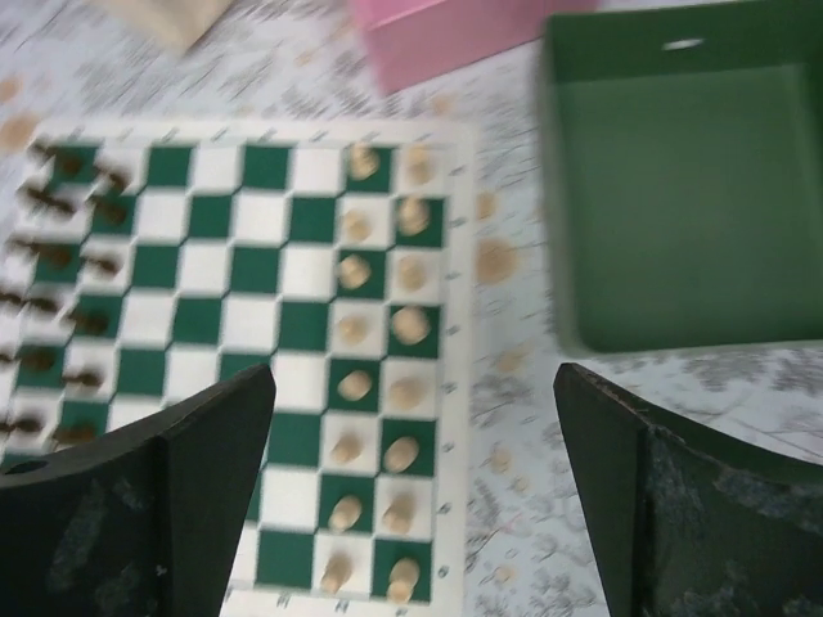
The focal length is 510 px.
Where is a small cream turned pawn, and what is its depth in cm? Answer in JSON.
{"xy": [347, 510], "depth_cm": 31.4}
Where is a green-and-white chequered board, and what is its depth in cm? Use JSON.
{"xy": [229, 243], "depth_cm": 35.1}
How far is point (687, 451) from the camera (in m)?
0.082
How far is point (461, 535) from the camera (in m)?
0.311
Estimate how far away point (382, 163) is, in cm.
35.1
